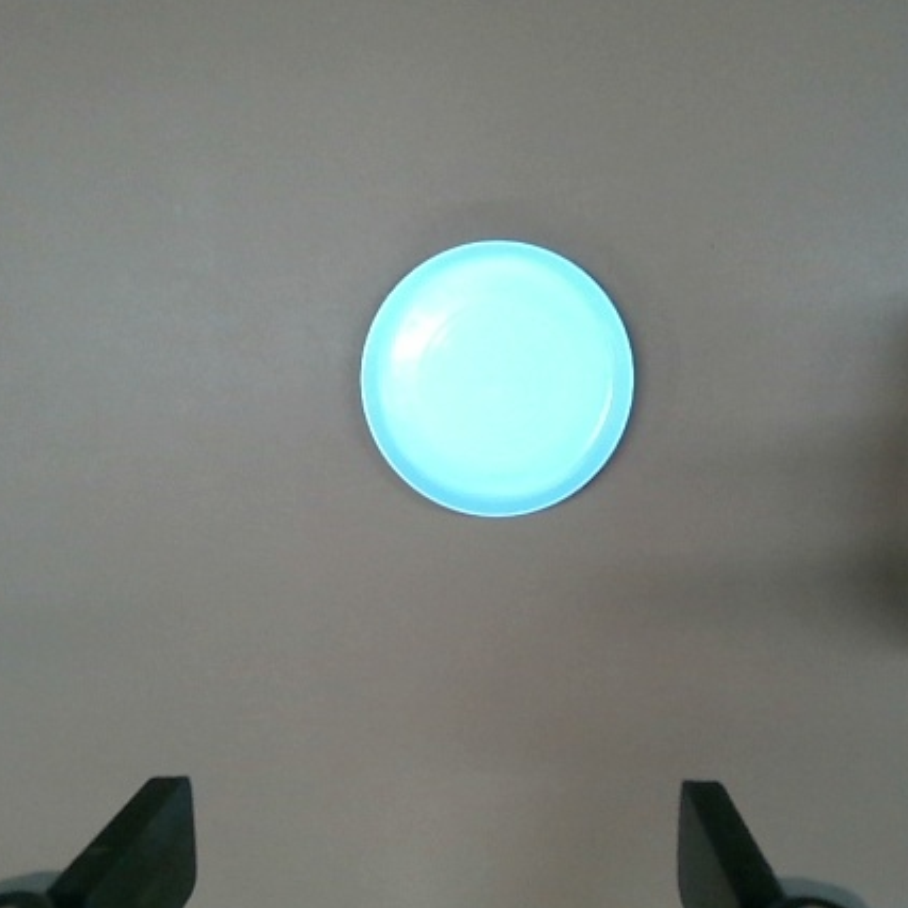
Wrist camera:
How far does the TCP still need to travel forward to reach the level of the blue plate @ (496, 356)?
About 16.3 inches.
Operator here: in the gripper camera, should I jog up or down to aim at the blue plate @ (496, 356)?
Up.
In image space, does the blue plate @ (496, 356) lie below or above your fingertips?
Above.
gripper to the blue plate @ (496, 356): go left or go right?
Right.
